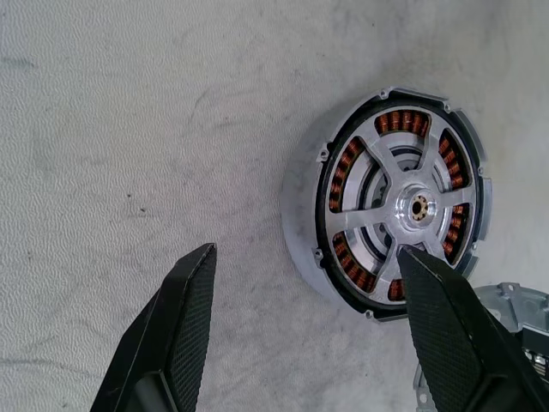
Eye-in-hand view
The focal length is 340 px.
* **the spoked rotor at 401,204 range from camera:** 14 cm
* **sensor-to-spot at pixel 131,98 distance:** 12 cm
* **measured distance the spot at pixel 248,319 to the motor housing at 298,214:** 5 cm
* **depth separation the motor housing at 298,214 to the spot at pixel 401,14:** 3 cm
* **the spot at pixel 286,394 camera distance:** 14 cm
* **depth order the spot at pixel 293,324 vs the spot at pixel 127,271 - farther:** the spot at pixel 293,324
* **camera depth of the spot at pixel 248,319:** 14 cm
